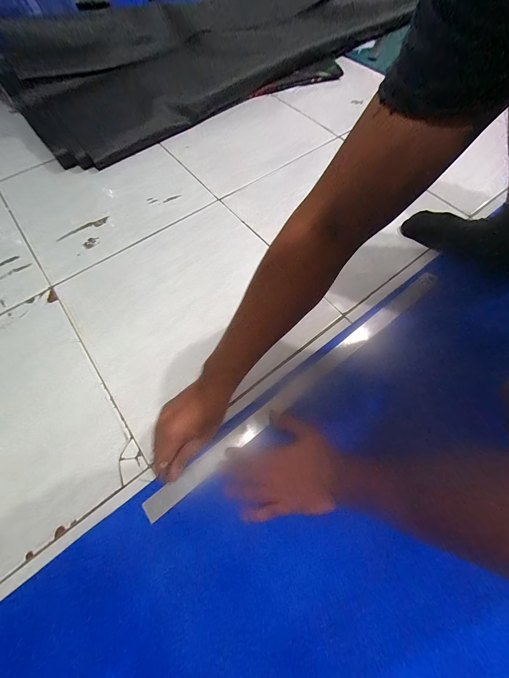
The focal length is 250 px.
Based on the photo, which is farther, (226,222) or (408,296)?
(226,222)

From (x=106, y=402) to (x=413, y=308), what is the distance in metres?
0.551

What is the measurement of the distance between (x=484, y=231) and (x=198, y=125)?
0.740 metres

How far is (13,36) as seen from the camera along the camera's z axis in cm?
47.3

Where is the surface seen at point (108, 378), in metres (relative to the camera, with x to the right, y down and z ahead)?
(-0.239, 0.065, 0.409)

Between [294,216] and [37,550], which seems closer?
[294,216]

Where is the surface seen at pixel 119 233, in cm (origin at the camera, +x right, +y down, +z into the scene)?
(-28.8, -22.6, 53.6)

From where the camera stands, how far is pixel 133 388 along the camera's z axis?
0.404 m

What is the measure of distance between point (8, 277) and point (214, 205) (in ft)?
1.431

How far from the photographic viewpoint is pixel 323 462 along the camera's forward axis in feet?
1.041

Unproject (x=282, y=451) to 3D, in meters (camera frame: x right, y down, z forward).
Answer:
(0.039, 0.155, 0.343)

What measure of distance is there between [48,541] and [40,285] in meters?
0.428

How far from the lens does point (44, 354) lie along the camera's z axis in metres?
0.432

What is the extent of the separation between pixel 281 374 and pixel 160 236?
39.1cm

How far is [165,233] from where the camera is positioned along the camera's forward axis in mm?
541

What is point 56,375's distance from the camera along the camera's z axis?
0.417 meters

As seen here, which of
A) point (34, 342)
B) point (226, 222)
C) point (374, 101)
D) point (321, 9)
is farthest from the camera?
point (321, 9)

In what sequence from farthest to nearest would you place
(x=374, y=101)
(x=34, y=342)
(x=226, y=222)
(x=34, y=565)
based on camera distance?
(x=226, y=222) > (x=34, y=342) > (x=34, y=565) > (x=374, y=101)

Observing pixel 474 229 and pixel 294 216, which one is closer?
pixel 294 216

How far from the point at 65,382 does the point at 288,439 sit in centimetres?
36.9

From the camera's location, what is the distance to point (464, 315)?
0.427 metres

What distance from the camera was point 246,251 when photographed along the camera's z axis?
20.25 inches

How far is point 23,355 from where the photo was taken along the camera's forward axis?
432mm
